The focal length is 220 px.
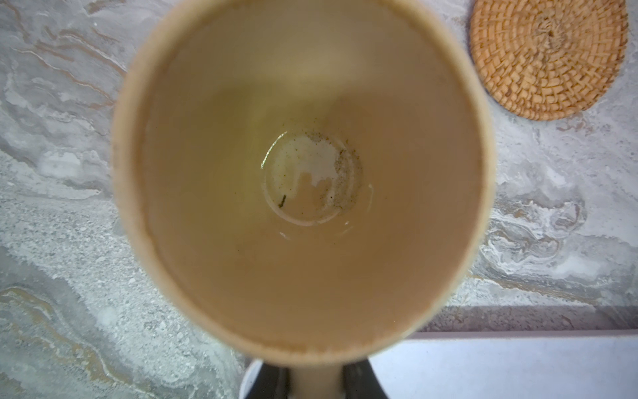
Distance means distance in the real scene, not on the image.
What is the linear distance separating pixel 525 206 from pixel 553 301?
0.230ft

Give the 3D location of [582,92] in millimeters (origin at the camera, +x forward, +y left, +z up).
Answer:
(149, -177, 65)

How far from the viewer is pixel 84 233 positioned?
0.14 metres

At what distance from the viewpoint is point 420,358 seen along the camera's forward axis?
155mm

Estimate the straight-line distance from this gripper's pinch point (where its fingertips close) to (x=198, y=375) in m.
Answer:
0.11

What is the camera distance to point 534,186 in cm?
15.7

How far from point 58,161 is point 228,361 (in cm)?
15.8

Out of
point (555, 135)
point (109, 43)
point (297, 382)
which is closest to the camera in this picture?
point (297, 382)

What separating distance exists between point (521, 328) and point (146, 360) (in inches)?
10.32

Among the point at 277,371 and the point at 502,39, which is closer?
the point at 277,371

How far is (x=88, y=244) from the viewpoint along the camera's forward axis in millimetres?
139

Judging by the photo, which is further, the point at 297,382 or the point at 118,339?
the point at 118,339

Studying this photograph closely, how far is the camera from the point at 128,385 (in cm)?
14.6

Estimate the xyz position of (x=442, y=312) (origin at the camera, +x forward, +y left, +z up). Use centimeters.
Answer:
(15.8, -8.9, -7.7)

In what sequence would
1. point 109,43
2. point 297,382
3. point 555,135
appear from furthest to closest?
1. point 555,135
2. point 109,43
3. point 297,382

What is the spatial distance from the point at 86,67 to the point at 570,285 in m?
0.35

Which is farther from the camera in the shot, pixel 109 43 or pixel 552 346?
pixel 552 346

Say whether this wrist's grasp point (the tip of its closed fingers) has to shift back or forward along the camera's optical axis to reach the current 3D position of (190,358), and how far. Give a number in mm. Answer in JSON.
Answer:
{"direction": "forward", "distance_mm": 53}

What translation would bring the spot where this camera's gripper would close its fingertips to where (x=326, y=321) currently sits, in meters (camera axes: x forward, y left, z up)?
(-0.037, -0.002, 0.020)

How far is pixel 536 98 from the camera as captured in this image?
0.484ft

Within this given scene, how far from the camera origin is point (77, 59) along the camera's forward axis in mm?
133

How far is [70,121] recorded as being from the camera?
135 mm

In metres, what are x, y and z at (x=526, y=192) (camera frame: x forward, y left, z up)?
(0.157, -0.148, 0.002)

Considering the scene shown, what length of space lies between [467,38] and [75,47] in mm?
244

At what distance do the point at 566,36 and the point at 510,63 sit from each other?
0.04 m

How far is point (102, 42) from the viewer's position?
133 millimetres

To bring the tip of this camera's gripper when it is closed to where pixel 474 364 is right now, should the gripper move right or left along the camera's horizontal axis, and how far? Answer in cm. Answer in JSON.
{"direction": "right", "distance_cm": 11.2}
